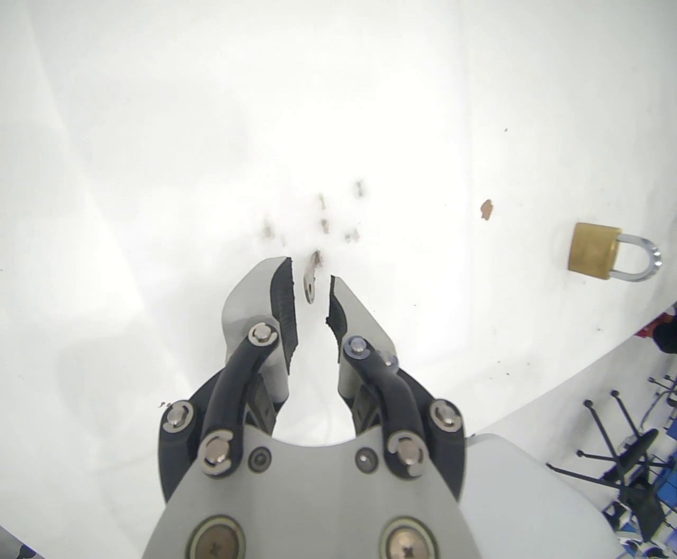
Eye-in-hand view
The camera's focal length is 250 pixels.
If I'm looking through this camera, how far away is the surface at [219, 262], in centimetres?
13.8 centimetres
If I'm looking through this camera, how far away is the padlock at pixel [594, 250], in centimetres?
20.3 centimetres
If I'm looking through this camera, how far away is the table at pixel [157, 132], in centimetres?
11.1 centimetres
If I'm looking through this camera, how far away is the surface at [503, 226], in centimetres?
19.0 centimetres
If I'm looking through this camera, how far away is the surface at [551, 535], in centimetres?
23.6 centimetres
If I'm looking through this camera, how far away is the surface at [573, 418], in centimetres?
178.0 centimetres
